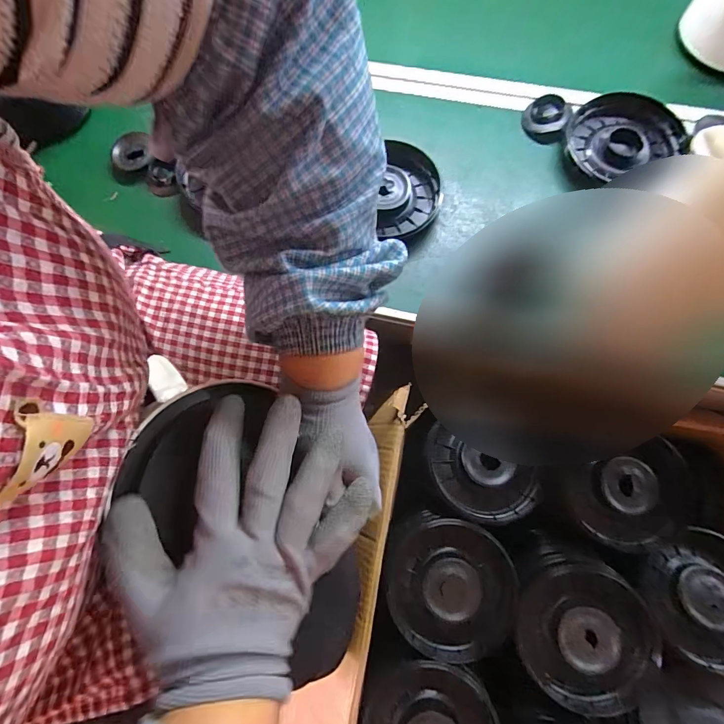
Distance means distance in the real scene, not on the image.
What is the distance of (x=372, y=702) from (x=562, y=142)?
696mm

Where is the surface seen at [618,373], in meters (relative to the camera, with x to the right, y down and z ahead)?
(0.288, 0.013, 0.435)

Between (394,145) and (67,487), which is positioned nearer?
(67,487)

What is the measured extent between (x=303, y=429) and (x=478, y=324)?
256 millimetres

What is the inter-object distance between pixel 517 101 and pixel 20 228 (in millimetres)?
564

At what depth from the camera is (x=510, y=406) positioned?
1.555 feet

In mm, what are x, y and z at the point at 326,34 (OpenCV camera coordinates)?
(-16, -147, 175)

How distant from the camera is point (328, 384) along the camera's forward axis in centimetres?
25.3

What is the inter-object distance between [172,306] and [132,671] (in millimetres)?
272

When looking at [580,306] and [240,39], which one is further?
[580,306]

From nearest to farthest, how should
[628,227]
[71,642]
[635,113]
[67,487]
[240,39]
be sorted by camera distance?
[240,39]
[67,487]
[71,642]
[628,227]
[635,113]

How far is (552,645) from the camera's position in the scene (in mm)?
425

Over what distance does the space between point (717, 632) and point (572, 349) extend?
338 millimetres

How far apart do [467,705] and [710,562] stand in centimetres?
31.6

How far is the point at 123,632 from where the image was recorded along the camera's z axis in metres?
0.272

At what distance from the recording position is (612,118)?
480 millimetres

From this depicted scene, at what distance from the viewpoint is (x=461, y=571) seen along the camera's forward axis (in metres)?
0.426

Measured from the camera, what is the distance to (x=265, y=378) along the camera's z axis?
0.288 metres

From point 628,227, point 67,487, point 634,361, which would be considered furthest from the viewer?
point 634,361

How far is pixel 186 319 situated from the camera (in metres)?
0.343

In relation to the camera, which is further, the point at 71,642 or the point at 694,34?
the point at 694,34

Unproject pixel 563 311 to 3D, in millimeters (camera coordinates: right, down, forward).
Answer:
(216, -54, 415)

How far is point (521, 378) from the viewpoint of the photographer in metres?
0.463
